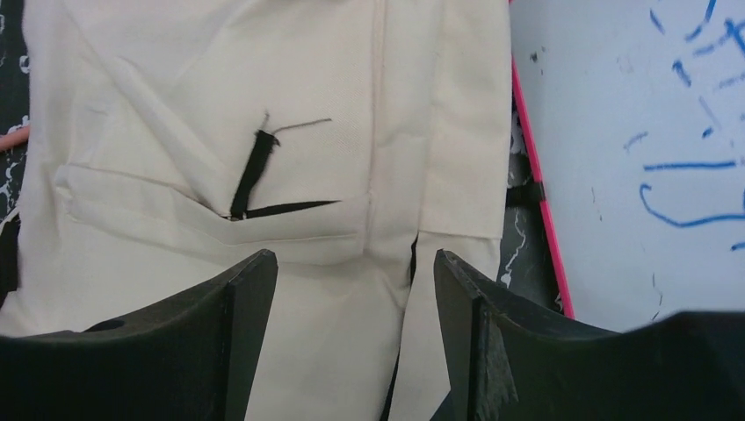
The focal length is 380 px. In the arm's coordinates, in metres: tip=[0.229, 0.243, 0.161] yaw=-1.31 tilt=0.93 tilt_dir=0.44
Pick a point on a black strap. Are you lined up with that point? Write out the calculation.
Black strap: at (6, 269)
Going straight down, the gripper lands at: (389, 248)
Offset right in the picture ≈ -0.270 m
Offset up in the picture ≈ -0.017 m
Picture right, in the arm's axes = (cos(yaw), sin(yaw)) = (cos(-1.31), sin(-1.31)) = (0.258, -0.966)
Picture up, in the arm's axes = (-sin(yaw), cos(yaw)) = (0.966, 0.258)
Move = offset right × picture right + offset up × picture up = -0.270 × (0.258, -0.966) + (-0.017) × (0.966, 0.258) = (-0.086, 0.256) m
Goal = tip + move = (0.229, 0.243) + (-0.086, 0.256) = (0.143, 0.499) m
Length of the move = √((-0.086)² + 0.256²) = 0.270 m
Lined up (within 0.02 m)? 0.270 ≥ 0.02, so no
